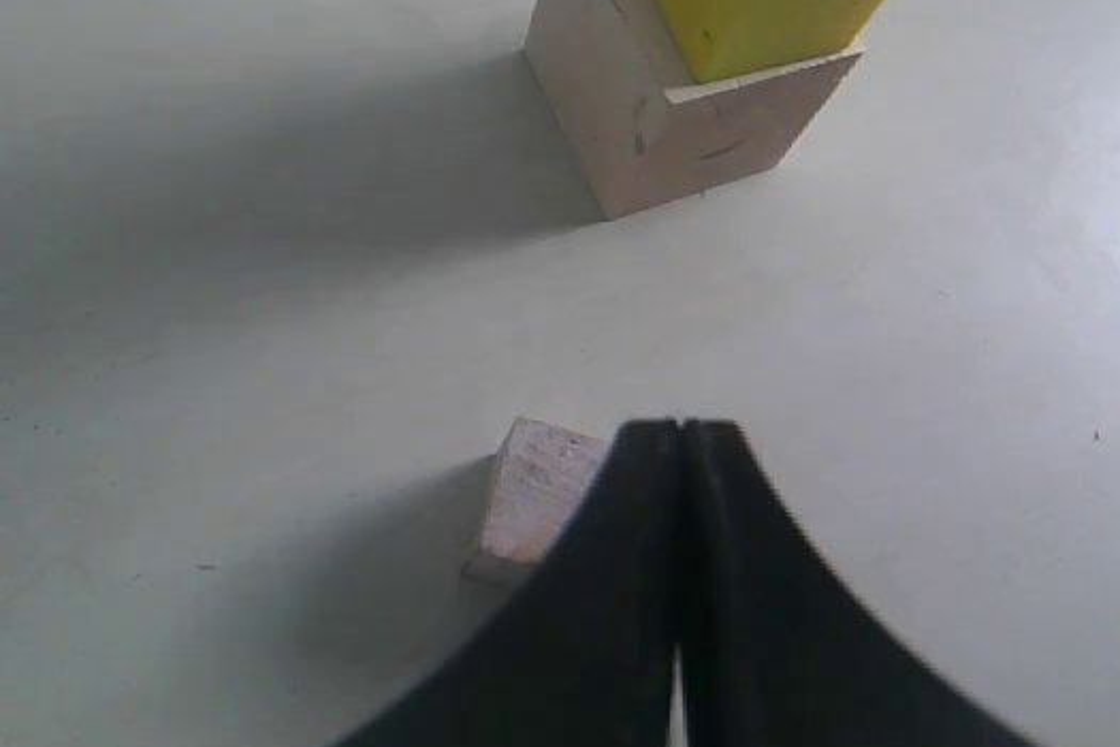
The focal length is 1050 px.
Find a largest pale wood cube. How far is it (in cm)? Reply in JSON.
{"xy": [656, 137], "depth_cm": 34.2}
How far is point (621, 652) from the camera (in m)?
0.072
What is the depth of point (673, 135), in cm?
34.5
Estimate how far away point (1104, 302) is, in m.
0.446
